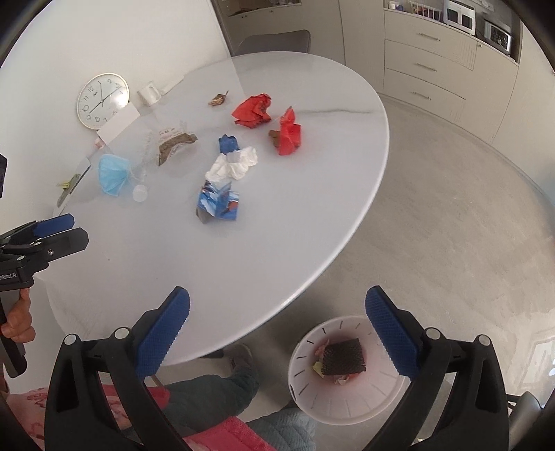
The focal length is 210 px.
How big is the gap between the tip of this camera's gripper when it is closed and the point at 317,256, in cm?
12.9

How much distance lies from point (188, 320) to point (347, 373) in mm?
485

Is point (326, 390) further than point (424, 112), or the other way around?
point (424, 112)

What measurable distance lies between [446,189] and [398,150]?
431 mm

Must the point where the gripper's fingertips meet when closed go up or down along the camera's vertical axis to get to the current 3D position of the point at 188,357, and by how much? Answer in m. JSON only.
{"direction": "down", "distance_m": 0.124}

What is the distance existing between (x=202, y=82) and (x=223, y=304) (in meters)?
0.823

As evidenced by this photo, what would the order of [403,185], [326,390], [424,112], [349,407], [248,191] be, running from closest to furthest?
[248,191] < [349,407] < [326,390] < [403,185] < [424,112]

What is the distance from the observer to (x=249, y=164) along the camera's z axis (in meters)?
0.320

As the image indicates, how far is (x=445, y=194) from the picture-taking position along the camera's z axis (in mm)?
1017

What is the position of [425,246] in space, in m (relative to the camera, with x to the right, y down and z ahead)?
(0.768, 0.089, 0.919)

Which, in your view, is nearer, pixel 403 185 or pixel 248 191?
pixel 248 191

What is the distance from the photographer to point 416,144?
1.243 m

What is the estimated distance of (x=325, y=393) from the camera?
420 millimetres

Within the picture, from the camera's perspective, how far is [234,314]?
23.5 cm

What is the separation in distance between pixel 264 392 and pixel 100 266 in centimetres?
85.7

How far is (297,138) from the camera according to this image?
0.333m

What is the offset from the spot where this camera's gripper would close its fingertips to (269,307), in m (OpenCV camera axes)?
(-0.010, 0.053, 0.102)

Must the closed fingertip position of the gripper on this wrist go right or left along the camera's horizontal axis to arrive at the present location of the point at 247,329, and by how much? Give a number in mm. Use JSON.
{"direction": "left", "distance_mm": 35}

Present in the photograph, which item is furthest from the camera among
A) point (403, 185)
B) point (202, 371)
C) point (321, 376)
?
point (403, 185)

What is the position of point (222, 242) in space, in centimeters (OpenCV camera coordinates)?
(-7.4, 1.8, 28.4)

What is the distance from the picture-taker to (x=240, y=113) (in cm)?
37.2

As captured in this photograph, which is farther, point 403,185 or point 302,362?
point 403,185

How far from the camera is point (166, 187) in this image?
37.0 cm

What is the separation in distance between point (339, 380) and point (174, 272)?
1.717ft

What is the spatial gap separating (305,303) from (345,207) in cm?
75.7

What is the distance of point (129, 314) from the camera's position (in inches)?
10.13

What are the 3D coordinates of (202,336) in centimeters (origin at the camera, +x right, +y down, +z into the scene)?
(-9.2, 13.2, 22.7)
